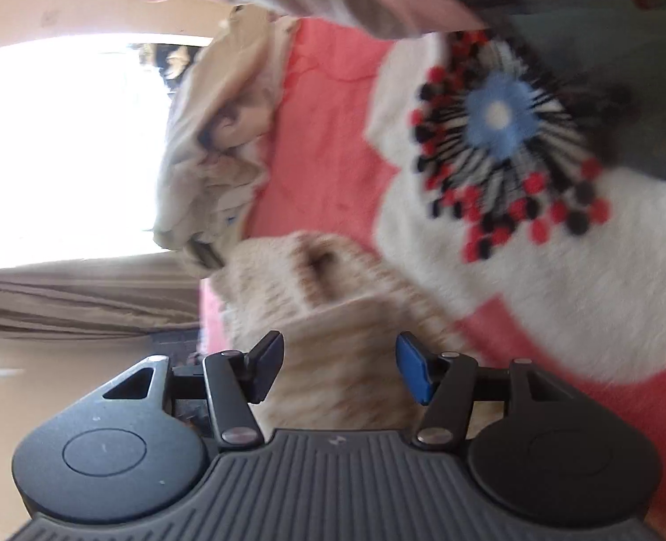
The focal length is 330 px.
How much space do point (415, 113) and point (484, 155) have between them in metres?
0.06

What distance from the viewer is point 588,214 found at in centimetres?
9.8

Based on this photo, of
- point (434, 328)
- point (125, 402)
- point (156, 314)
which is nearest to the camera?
point (125, 402)

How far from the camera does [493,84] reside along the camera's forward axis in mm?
129

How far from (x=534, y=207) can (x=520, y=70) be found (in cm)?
6.6

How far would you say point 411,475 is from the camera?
0.05 metres

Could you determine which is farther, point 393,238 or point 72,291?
point 72,291

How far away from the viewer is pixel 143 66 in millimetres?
1605

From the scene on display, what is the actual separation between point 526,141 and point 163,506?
16.9cm

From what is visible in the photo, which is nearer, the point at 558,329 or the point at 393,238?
the point at 558,329

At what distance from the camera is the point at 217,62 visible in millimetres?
417

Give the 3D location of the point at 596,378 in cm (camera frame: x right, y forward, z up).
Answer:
(10.1, 9.2, -4.2)

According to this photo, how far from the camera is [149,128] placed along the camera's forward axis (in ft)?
6.62

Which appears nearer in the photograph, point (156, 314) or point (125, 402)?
point (125, 402)

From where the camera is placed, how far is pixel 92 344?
178.2 centimetres

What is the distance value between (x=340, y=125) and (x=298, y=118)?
10.1cm

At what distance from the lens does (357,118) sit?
23.4cm

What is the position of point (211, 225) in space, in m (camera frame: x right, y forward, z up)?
(-0.212, 0.545, 0.077)

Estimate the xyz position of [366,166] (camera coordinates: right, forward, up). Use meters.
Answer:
(0.024, 0.227, 0.074)

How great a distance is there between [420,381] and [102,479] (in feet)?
0.29

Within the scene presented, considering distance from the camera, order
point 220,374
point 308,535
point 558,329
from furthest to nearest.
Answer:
point 558,329 → point 220,374 → point 308,535

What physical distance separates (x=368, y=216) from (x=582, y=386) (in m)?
0.17

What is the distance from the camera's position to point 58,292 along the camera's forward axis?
4.823 ft
